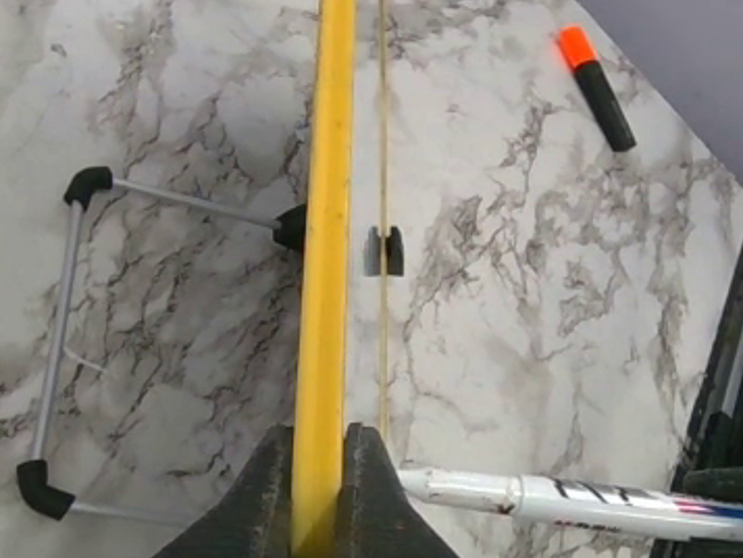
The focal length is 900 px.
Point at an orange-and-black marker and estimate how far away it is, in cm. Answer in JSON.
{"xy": [577, 51], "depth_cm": 70.5}
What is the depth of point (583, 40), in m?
0.710
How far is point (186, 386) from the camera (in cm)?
39.1
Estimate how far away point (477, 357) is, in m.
0.506
